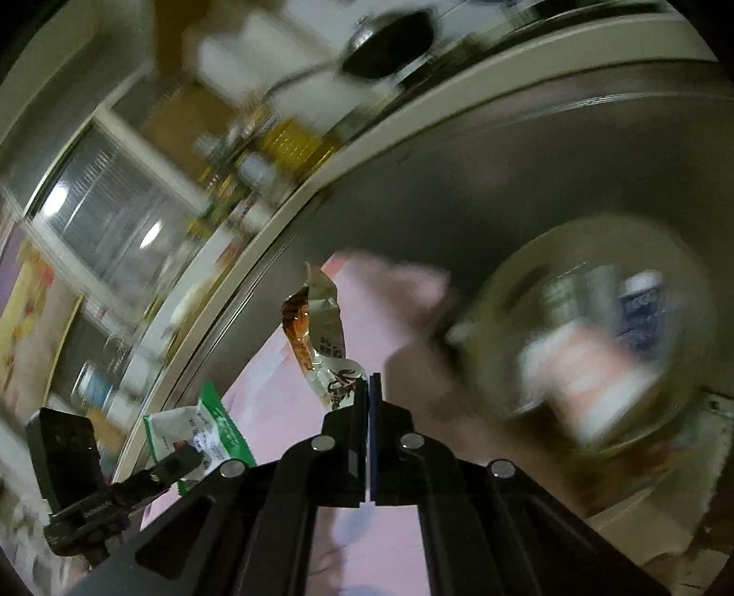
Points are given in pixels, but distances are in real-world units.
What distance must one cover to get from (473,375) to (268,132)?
1044 millimetres

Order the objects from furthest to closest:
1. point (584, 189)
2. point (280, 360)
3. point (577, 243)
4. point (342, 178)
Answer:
point (342, 178) → point (280, 360) → point (584, 189) → point (577, 243)

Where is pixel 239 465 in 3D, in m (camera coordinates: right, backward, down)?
(-0.035, -0.064, 0.046)

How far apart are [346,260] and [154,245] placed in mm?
1244

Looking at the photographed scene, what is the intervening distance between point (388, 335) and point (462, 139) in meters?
0.319

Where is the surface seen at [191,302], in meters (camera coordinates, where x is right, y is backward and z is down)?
(-0.681, -0.972, 0.011)

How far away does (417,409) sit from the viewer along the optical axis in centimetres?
18.3

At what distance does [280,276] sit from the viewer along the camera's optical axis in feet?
2.670

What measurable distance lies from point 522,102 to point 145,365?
5.081 ft

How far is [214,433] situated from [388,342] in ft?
0.540

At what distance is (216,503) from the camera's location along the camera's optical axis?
4.9 centimetres

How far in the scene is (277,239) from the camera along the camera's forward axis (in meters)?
0.801

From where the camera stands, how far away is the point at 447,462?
0.066 meters

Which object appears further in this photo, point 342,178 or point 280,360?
point 342,178

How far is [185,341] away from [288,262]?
379mm

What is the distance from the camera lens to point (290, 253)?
822mm

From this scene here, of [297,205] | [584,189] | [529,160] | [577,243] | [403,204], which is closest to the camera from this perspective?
[577,243]

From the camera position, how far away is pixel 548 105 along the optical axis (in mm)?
229

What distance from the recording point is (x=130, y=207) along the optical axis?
106.5 cm

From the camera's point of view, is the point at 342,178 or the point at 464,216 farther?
the point at 342,178

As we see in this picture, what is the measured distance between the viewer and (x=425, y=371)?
21.4 cm

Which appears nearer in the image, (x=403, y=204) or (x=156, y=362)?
(x=403, y=204)

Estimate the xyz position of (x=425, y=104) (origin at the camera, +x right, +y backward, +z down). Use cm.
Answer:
(8.2, -34.0, -27.9)
